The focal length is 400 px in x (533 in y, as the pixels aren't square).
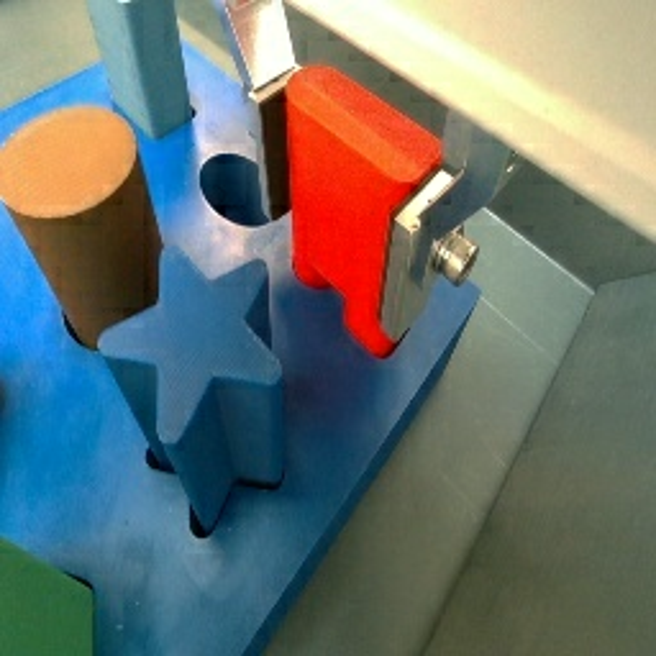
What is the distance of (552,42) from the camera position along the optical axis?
61 mm

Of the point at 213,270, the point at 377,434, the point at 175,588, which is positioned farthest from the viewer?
the point at 213,270

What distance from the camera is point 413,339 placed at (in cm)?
16.2

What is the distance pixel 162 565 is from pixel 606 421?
18.0cm

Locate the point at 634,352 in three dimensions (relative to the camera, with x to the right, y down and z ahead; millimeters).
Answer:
(150, 9, 190)

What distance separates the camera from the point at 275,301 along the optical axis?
165mm

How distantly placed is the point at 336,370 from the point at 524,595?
0.297ft

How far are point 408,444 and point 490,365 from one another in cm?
6.1

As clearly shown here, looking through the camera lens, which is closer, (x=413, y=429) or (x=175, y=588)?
(x=175, y=588)

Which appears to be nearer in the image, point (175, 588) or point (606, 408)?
point (175, 588)

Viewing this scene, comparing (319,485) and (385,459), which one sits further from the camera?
(385,459)

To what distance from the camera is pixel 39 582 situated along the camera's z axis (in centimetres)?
9.1

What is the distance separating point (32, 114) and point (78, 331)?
117 millimetres

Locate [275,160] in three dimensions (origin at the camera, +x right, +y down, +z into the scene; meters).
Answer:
(-0.016, -0.045, 0.142)

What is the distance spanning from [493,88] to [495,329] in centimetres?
17.7

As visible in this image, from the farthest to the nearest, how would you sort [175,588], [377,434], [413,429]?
[413,429] → [377,434] → [175,588]

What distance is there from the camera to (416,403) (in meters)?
0.170

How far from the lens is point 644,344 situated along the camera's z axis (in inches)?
7.45

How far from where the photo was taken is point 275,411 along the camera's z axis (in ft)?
0.343

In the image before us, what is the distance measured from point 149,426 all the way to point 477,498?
0.144 metres

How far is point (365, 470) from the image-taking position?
0.450 ft

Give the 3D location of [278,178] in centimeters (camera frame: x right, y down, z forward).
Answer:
(-1.6, -4.1, 14.7)

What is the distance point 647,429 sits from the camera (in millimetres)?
159
